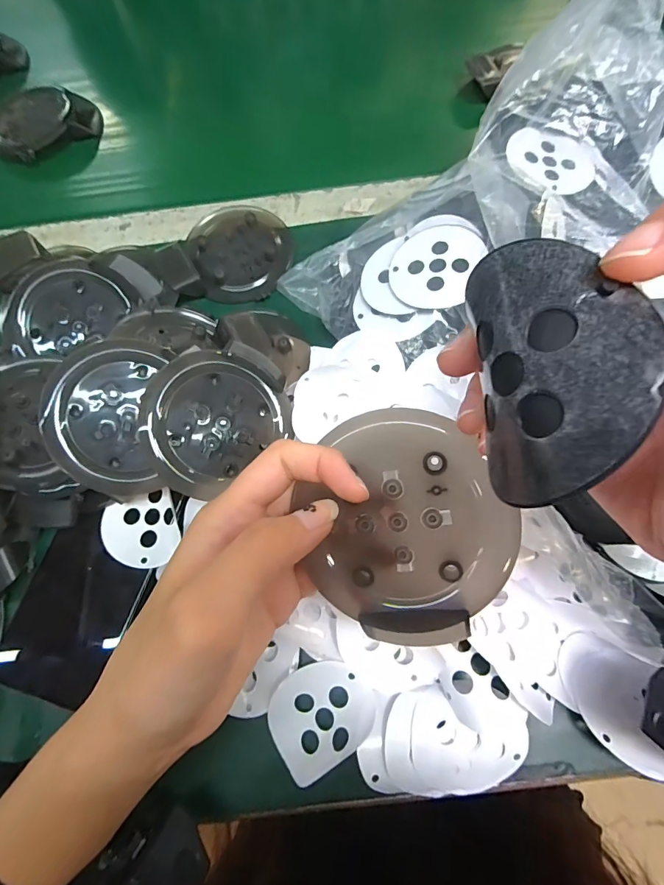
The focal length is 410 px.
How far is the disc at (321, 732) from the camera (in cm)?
22.0
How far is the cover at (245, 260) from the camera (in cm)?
32.9
